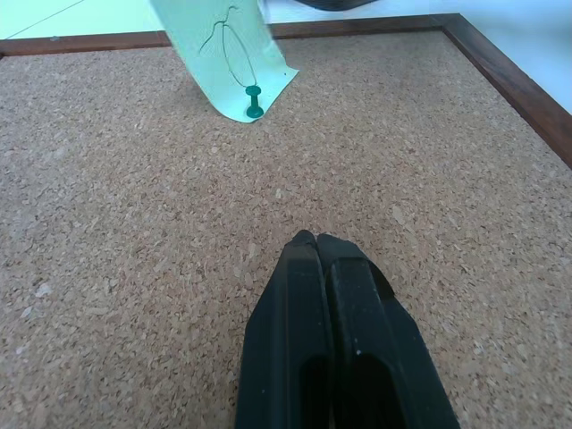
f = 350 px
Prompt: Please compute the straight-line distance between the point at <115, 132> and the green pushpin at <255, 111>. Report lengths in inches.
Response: 2.4

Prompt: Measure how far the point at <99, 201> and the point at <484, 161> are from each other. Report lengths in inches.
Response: 5.7

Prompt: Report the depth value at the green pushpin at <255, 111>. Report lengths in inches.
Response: 6.2

